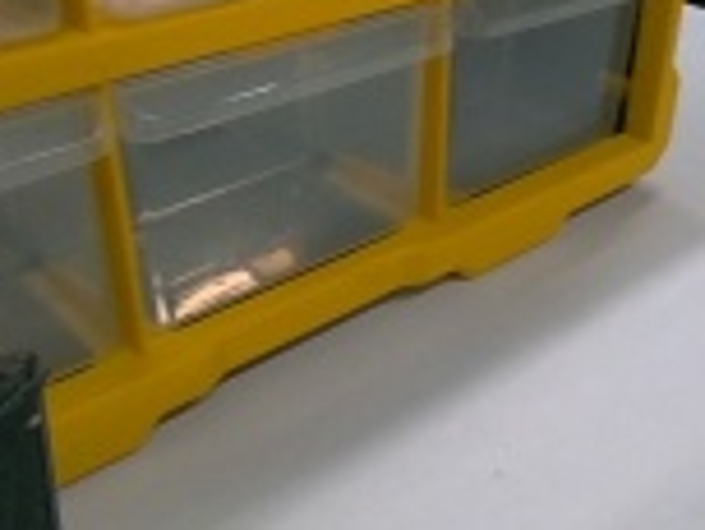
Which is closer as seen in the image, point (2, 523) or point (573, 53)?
point (2, 523)

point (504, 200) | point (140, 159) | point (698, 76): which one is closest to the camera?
point (140, 159)

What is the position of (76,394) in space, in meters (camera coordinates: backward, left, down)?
(-0.284, 0.077, 0.036)

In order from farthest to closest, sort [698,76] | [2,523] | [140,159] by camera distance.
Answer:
[698,76] → [140,159] → [2,523]

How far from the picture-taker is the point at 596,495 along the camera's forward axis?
0.913 feet

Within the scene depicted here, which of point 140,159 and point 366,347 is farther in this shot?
point 366,347

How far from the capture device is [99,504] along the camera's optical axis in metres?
0.280

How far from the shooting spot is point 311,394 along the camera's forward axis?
0.321 meters

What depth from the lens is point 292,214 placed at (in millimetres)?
326

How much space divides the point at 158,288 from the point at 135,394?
32 millimetres

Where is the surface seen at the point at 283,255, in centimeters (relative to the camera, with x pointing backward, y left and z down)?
(-32.9, 2.2, -0.3)

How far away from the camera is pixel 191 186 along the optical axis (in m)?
0.294

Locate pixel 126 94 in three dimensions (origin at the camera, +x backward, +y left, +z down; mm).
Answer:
(-257, 55, -42)

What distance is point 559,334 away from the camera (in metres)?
0.347

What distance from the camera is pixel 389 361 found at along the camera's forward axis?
1.099 feet

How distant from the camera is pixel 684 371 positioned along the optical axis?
0.327 m

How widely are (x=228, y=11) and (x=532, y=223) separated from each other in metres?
0.168

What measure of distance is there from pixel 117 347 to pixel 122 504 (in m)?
0.046

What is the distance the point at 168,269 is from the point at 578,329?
144 millimetres

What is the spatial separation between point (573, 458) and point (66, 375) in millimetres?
148

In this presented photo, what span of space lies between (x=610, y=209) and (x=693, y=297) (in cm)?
7.1

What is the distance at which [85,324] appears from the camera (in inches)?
11.29
